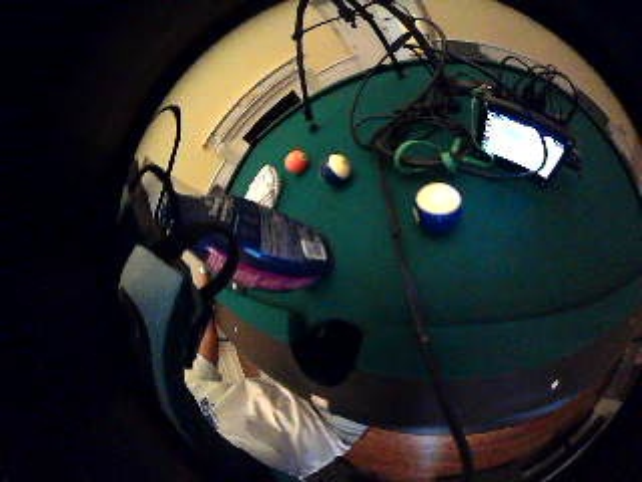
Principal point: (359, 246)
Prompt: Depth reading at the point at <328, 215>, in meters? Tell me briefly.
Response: Around 0.277 metres.

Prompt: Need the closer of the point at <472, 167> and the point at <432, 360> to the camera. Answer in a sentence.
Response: The point at <432, 360> is closer.

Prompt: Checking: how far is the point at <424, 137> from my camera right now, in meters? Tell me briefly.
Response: Maybe 0.236 metres.

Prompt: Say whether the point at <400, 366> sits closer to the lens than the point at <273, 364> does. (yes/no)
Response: Yes

